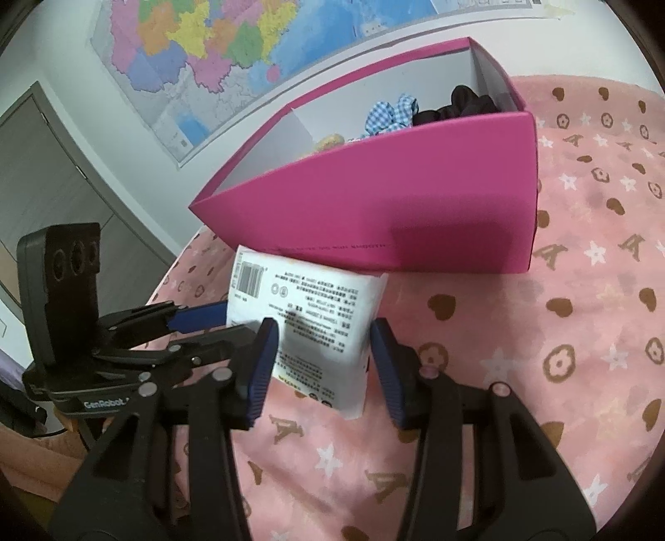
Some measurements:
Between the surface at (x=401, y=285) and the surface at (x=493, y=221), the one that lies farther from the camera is the surface at (x=401, y=285).
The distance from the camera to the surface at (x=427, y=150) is 10 centimeters.
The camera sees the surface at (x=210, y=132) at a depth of 51 centimeters.
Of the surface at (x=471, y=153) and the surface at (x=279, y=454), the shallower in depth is the surface at (x=471, y=153).
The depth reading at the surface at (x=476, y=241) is 12 centimeters.
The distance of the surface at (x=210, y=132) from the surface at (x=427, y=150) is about 58 centimeters.
